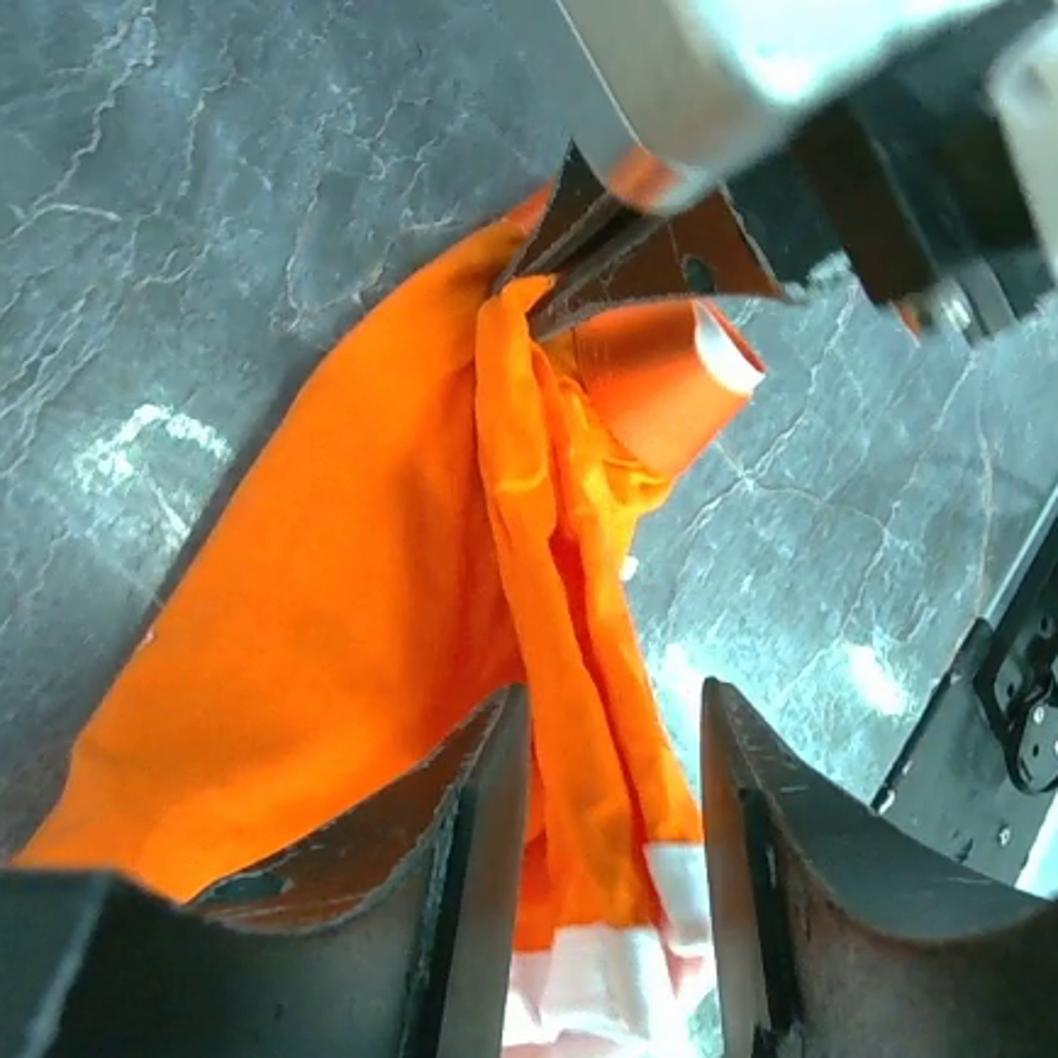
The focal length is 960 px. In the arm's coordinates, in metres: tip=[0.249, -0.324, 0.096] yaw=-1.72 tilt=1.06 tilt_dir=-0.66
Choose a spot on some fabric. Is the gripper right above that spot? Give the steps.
Fabric: at (418, 554)
Spot straight below the gripper: (421, 678)
Error right in the image ≈ 0.001 m
Error up in the image ≈ 0.025 m
Image right, in the arm's axes = (cos(yaw), sin(yaw)) = (cos(-1.72), sin(-1.72)) = (-0.149, -0.989)
Image up, in the arm's axes = (-sin(yaw), cos(yaw)) = (0.989, -0.149)
Move = error right × image right + error up × image up = 0.001 × (-0.149, -0.989) + 0.025 × (0.989, -0.149) = (0.025, -0.005) m
Goal = tip + move = (0.249, -0.324) + (0.025, -0.005) = (0.274, -0.329) m
Distance to move = √(0.025² + (-0.005)²) = 0.025 m
Lined up (within 0.02 m)? 0.025 ≥ 0.02, so no
